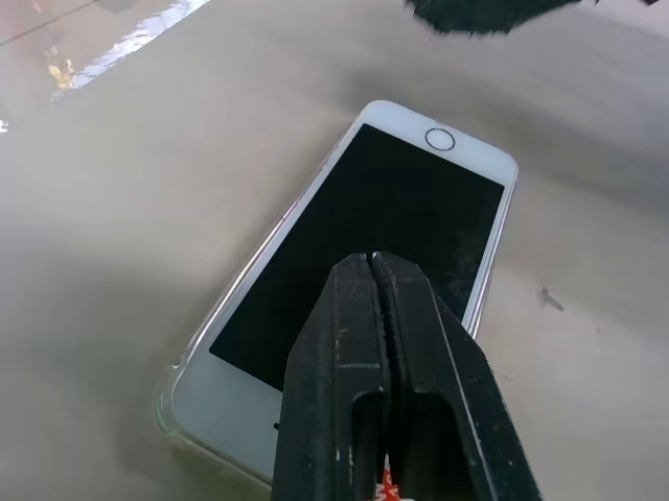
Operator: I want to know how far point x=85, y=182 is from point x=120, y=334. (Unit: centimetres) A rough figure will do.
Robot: approx. 5 centimetres
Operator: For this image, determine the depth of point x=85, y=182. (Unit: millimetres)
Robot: approx. 112 millimetres
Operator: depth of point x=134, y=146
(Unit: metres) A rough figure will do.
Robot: approx. 0.12 metres
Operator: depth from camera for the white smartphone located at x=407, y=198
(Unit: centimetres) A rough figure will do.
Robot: approx. 12 centimetres
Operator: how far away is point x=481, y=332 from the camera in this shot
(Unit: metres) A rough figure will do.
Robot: approx. 0.11 metres
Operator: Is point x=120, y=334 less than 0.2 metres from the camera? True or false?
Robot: true
